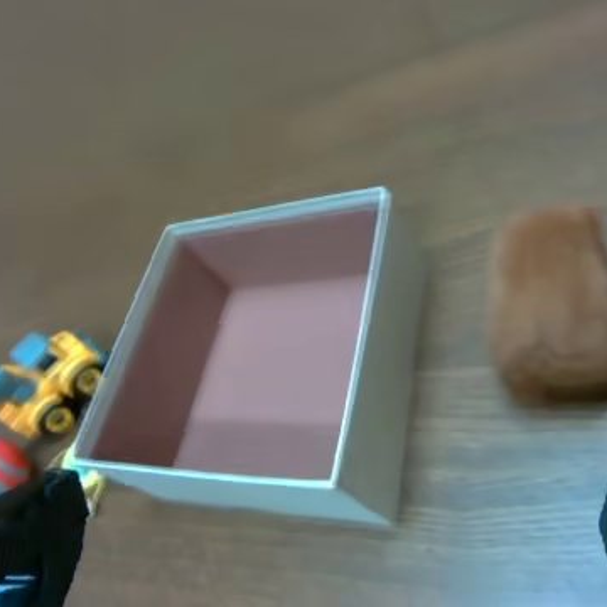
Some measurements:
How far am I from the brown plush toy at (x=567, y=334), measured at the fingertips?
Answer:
22.5 cm
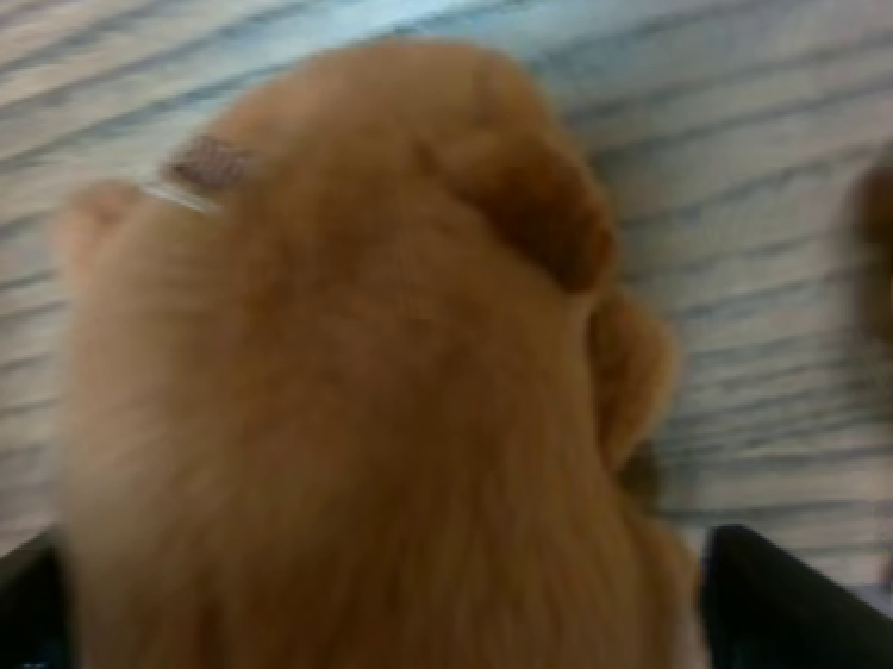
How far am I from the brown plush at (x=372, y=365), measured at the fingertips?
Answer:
2.7 cm
